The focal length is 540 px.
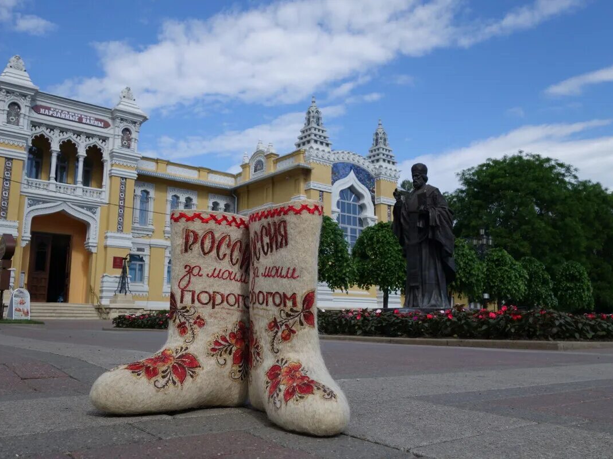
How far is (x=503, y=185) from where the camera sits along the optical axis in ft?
99.8

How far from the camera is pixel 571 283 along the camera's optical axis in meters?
28.9

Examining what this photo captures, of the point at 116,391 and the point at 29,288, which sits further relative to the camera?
the point at 29,288

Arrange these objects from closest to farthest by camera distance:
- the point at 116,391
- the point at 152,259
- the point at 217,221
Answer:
the point at 116,391, the point at 217,221, the point at 152,259

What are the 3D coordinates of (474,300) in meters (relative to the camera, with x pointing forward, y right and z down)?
(26.98, 8.40, 3.58)

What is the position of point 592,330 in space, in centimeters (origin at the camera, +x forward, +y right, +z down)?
(919, 488, 173)

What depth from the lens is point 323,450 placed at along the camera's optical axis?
1750mm

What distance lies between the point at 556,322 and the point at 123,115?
23.0m

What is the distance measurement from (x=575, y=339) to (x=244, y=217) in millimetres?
7950

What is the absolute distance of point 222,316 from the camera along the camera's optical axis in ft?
8.45

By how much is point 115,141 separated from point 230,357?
25852 millimetres

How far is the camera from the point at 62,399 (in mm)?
2651

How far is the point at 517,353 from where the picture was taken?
6794mm

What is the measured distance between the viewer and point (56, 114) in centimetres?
2487

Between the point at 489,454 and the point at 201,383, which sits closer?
the point at 489,454

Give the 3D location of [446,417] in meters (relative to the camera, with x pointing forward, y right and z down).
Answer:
(2.23, 0.58, 0.78)

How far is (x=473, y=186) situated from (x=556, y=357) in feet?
89.3

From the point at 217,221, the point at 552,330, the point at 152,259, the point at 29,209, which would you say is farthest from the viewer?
the point at 152,259

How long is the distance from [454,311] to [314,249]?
793 centimetres

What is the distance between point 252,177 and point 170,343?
2908 centimetres

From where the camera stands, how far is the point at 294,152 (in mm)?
28961

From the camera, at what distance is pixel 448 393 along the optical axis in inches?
120
